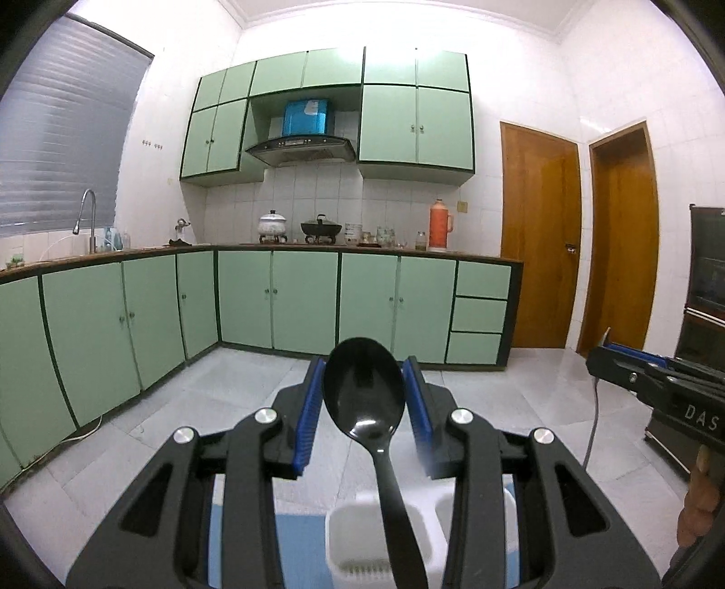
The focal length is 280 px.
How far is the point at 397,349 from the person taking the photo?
1.796 metres

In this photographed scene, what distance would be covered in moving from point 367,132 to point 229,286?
1.439 m

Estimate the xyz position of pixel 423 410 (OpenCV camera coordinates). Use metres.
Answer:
(0.020, 0.037, 0.084)

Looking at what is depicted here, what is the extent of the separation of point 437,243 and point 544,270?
1219 millimetres

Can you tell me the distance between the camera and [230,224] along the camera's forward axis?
231.2 cm

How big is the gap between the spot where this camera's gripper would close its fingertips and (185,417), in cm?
137.5

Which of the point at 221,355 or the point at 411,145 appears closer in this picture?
the point at 411,145

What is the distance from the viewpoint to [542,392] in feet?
4.749

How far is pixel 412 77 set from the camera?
1498mm

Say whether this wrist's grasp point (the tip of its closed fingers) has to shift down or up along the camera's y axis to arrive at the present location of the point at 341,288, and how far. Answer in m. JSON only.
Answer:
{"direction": "up", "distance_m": 0.093}

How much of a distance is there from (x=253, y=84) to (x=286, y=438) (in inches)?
97.57

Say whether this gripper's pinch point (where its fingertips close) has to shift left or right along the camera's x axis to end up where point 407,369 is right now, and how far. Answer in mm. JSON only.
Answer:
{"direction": "right", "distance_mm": 19}

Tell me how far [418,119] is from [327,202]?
99.5 centimetres

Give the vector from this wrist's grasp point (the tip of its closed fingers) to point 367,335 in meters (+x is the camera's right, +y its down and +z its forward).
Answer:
(0.027, 0.208, 1.670)

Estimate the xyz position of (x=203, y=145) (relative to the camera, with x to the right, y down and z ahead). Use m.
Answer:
(-1.313, -1.244, 1.755)

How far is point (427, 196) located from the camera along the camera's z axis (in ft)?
6.878

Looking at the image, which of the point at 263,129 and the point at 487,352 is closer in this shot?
the point at 487,352

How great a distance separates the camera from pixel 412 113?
1.566m

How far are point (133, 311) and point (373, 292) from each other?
1410 mm

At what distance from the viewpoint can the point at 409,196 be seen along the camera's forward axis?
2113 mm

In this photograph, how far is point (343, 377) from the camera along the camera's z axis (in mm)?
114

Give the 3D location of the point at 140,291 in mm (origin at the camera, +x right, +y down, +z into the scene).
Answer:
(-1158, -34, 1107)

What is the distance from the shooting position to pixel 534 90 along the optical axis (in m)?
1.742

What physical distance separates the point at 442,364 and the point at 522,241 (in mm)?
1282

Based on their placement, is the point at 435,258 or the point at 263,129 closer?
the point at 435,258
